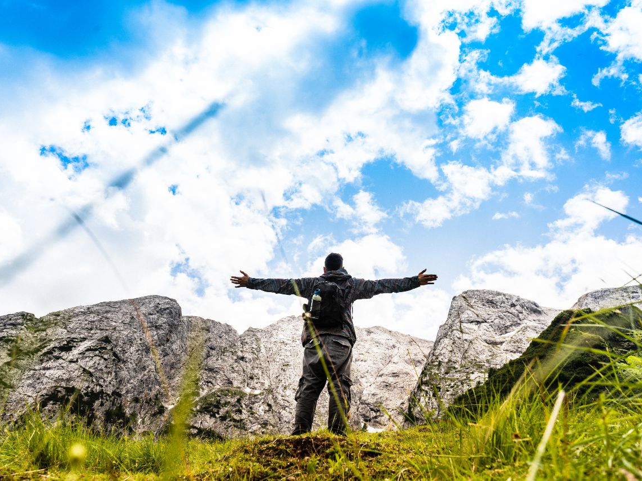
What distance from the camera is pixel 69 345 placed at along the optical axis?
39.3 ft

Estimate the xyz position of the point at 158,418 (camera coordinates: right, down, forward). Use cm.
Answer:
(-560, 620, 1269)

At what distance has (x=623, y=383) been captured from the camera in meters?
1.71

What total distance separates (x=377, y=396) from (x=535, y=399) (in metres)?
13.1

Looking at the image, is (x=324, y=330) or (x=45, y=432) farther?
(x=324, y=330)

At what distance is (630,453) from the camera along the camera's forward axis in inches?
57.2

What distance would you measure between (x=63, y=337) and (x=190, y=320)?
5441mm

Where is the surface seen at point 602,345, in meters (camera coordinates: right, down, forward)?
(6.15, 2.31, 7.66)

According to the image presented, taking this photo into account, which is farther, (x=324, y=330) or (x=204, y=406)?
(x=204, y=406)

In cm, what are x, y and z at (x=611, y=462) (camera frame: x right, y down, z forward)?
(115, 88, 139)

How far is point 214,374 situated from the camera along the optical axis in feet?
50.4

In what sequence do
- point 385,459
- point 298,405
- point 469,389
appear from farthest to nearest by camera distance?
point 469,389
point 298,405
point 385,459

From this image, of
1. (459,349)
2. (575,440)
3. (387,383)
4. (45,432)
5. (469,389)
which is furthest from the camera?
(387,383)

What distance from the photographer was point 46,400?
10309mm

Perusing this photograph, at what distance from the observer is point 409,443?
9.64 feet

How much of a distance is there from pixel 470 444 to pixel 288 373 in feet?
46.2

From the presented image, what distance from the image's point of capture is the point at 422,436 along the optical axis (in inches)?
152

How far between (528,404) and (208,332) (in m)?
15.8

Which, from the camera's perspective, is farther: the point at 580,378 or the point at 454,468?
the point at 580,378

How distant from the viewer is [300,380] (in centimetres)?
618

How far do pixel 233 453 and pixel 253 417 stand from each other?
10649 millimetres

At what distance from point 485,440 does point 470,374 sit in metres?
8.60

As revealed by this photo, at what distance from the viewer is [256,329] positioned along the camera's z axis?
1932cm
